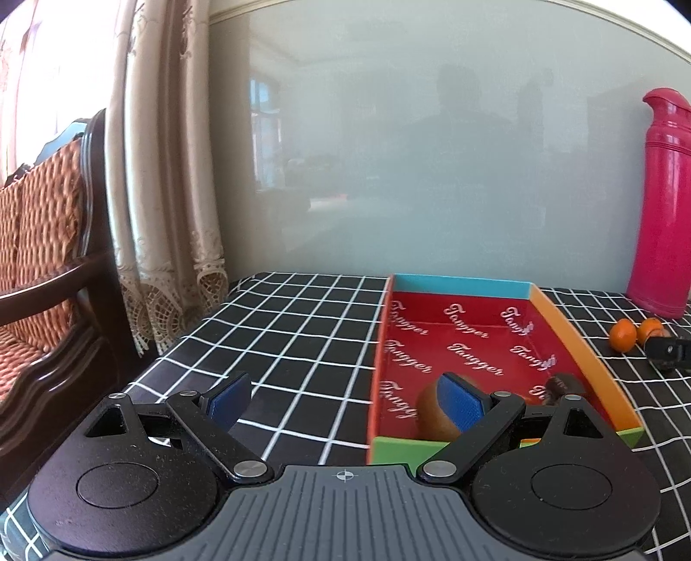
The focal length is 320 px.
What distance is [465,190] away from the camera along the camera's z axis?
471 millimetres

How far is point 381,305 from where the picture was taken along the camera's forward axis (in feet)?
1.359

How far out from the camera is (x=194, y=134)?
454mm

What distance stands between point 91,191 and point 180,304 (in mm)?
319

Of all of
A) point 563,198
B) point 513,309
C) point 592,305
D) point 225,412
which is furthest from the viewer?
point 563,198

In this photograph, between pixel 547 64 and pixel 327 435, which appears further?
pixel 547 64

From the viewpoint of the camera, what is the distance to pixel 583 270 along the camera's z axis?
458 millimetres

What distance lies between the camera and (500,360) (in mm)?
286

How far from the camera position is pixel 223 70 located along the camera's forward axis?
47.2 centimetres

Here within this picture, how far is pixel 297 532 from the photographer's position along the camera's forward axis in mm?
43

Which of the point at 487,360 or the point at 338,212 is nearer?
the point at 487,360

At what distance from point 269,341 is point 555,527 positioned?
0.320m

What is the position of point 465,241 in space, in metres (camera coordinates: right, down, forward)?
(0.198, -0.093, 0.502)

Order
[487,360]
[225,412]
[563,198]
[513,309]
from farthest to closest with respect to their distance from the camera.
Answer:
[563,198] → [513,309] → [487,360] → [225,412]

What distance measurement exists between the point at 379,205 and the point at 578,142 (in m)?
0.373

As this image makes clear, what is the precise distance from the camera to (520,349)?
0.980ft

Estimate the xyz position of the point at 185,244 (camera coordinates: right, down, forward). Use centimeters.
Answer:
(-29.1, -9.9, 53.5)

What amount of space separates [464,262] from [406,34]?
404 mm

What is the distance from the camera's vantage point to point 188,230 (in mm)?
527

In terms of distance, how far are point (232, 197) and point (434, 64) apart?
434 millimetres

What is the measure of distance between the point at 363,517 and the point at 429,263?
0.511 m

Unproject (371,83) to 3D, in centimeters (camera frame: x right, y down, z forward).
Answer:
(4.3, -34.9, 43.9)

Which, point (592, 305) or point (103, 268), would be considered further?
point (103, 268)
